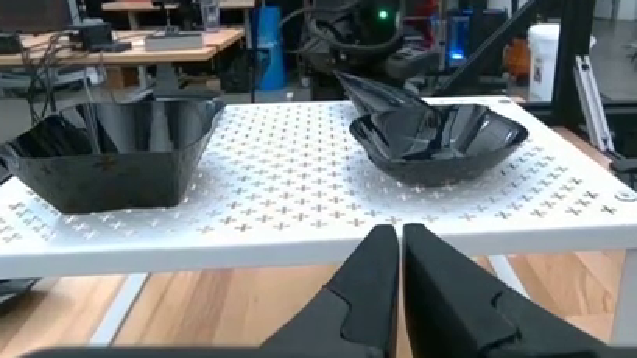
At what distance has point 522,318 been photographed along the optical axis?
0.06 meters

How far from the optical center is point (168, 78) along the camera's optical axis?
2178 millimetres

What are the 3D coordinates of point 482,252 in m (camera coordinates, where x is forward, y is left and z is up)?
(0.210, -0.069, -0.031)

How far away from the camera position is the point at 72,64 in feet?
6.49

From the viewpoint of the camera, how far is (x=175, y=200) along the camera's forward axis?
229 millimetres

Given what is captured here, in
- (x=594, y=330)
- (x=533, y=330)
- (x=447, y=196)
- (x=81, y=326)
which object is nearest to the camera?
(x=533, y=330)

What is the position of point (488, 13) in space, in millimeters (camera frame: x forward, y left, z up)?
(3736, -1302, 1273)

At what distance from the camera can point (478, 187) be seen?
244mm

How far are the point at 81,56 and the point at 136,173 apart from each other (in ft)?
6.66

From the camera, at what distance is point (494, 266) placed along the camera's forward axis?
1.325 ft

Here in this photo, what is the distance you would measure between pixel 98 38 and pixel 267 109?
2.00 metres

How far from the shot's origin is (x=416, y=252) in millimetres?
89

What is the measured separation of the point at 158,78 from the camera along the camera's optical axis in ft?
7.18

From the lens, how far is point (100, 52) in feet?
6.62

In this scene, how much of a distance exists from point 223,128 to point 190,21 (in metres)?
2.36

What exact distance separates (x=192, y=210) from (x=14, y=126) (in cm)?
377.9

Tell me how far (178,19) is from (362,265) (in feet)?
8.75

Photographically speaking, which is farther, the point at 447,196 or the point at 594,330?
the point at 594,330

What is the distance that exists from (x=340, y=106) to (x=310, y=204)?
0.17 m

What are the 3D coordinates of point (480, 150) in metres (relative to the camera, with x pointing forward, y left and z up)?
(0.266, -0.087, 0.016)

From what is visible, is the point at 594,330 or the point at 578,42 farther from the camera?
the point at 578,42

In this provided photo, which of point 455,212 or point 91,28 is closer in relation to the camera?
point 455,212

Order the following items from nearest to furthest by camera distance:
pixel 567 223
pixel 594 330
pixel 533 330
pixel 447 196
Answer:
pixel 533 330
pixel 567 223
pixel 447 196
pixel 594 330
